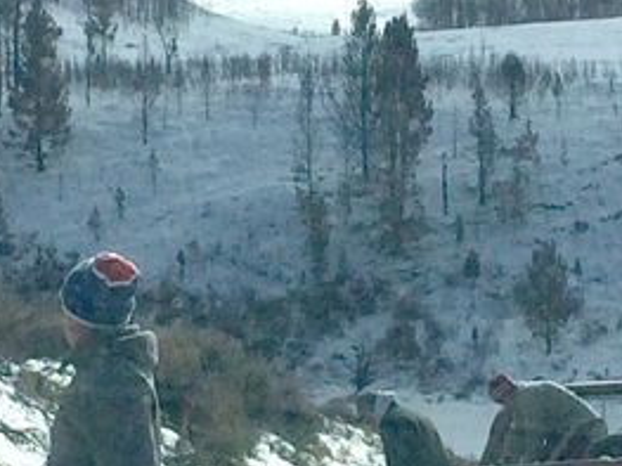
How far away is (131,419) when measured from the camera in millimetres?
6761

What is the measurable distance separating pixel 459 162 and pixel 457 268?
923cm

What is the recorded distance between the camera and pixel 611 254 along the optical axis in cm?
6905

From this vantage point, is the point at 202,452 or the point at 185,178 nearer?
the point at 202,452

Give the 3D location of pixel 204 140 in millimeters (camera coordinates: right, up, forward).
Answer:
(-4446, 3864, 79608)

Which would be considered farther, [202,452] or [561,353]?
[561,353]

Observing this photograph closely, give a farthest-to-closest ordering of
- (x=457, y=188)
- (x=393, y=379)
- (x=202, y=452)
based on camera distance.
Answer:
(x=457, y=188) → (x=393, y=379) → (x=202, y=452)

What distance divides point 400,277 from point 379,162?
304 inches

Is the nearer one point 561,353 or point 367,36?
point 561,353

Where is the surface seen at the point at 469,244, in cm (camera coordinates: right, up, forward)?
(590, -43, 6979)

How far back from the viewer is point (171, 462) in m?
17.2

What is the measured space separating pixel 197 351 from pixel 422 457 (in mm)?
5846

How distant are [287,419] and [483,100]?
2115 inches

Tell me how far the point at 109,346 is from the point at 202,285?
199 feet

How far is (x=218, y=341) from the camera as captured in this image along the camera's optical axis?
21.9 m

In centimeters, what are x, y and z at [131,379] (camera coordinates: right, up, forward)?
(-64, -53, 678)

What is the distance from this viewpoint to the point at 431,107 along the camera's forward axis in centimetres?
7798

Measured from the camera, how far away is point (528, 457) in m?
16.4

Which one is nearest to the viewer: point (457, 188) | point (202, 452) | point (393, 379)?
point (202, 452)

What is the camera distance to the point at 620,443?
16.0m

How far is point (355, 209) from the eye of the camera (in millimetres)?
72862

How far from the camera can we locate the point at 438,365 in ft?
203

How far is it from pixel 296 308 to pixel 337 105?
46.1ft
